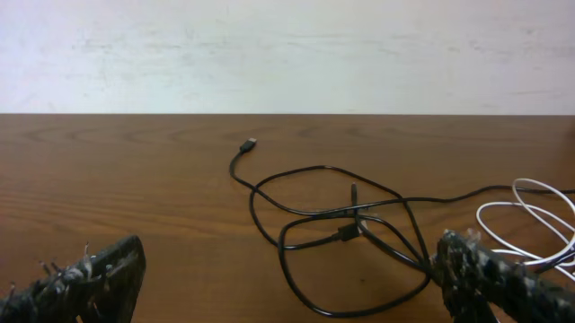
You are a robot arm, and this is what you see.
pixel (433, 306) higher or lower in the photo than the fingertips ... Lower.
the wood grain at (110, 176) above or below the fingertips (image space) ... Above.
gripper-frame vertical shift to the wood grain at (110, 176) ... Down: 13 cm.
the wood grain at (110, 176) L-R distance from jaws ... Left: 26 cm.
